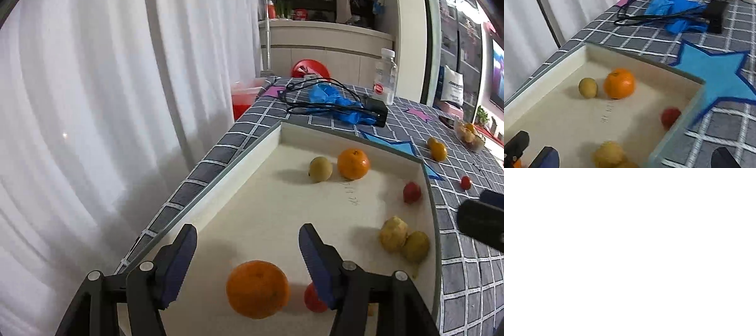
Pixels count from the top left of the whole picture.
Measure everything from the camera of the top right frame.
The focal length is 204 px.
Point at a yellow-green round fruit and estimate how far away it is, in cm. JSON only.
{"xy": [588, 87], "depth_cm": 25.6}
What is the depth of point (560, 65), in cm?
29.3
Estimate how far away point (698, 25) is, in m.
0.318
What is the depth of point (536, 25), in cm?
62.8
